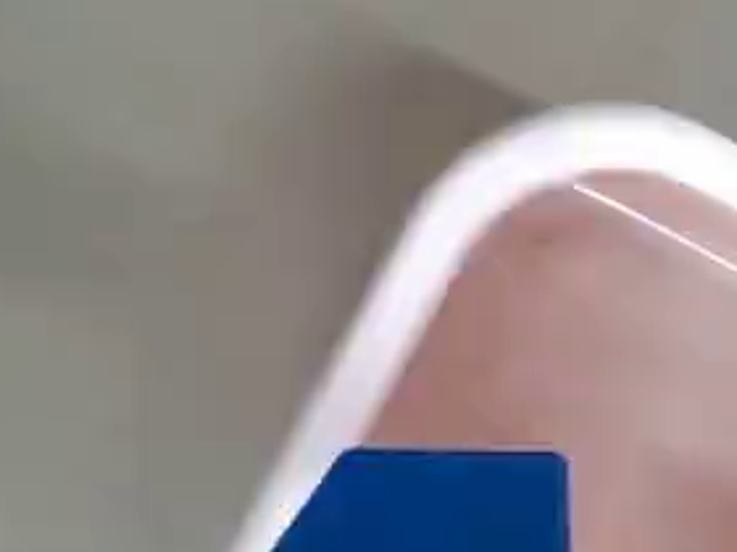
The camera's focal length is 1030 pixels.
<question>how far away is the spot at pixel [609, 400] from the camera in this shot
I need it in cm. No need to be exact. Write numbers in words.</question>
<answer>Forty-three centimetres</answer>
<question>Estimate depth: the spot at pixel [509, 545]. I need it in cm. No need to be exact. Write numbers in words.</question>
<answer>Fifteen centimetres</answer>
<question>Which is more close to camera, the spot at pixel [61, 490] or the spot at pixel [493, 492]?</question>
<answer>The spot at pixel [493, 492]</answer>
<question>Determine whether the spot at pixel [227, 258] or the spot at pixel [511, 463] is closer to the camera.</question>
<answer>The spot at pixel [511, 463]</answer>
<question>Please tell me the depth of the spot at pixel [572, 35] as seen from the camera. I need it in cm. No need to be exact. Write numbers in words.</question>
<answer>Thirty-nine centimetres</answer>
